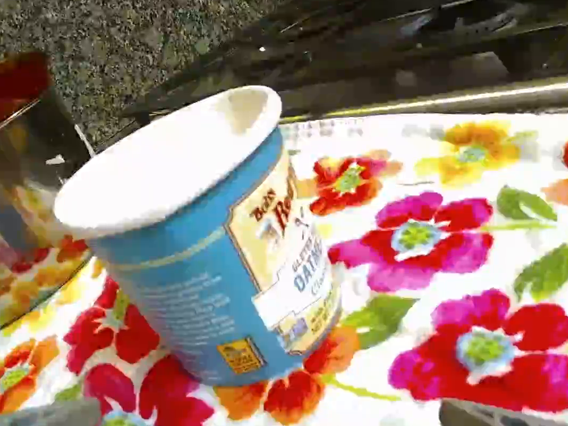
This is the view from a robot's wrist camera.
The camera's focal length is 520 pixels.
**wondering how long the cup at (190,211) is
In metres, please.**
0.110 metres

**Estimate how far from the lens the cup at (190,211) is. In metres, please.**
0.142 metres

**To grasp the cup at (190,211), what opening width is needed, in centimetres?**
6.8 centimetres

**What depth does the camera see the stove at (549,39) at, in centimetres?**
27.5 centimetres

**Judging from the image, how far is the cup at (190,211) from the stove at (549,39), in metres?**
0.252 metres

